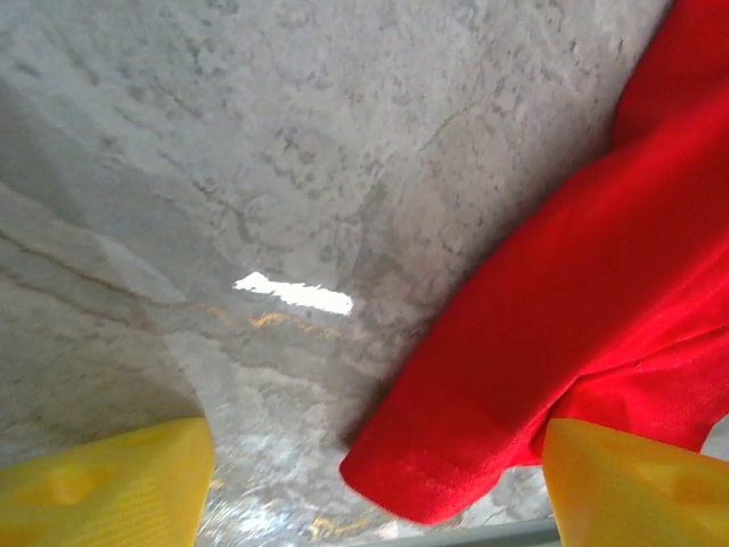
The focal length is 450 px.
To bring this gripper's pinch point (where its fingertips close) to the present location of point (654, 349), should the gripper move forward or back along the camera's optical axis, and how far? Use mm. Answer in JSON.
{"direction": "forward", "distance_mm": 53}

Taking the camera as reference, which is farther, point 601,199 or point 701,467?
point 601,199

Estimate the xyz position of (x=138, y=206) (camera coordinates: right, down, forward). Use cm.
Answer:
(-3.5, -1.0, 6.7)

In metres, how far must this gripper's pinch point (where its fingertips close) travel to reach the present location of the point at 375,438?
0.02

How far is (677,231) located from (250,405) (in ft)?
0.33

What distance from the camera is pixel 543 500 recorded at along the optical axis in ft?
0.64

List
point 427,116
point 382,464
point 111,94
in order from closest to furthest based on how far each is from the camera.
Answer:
point 111,94, point 427,116, point 382,464

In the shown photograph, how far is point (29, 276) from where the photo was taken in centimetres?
6.4

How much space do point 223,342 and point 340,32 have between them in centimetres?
5.7

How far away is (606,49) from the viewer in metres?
0.09

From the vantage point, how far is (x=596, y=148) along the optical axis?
0.10 m

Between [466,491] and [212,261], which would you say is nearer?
[212,261]

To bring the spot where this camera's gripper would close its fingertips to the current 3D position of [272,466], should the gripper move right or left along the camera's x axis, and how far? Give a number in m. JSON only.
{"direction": "left", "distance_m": 0.025}

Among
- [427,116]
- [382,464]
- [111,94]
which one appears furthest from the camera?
[382,464]

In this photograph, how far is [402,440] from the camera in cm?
10.5

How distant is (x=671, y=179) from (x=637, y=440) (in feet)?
0.18

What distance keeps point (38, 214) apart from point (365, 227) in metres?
0.05

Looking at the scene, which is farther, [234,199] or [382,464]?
[382,464]

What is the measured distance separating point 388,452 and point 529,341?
42mm

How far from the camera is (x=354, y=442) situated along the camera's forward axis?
11.4cm

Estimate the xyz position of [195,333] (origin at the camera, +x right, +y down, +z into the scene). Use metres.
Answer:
(-0.032, 0.011, 0.081)

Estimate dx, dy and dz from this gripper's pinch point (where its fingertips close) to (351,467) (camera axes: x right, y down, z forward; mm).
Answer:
(-6, 13, 18)

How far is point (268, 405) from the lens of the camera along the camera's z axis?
0.10 m

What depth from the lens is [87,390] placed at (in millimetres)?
77

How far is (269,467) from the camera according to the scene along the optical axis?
0.11m

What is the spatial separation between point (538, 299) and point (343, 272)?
0.04 meters

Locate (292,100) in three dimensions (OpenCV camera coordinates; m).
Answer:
(-0.012, -0.027, 0.069)
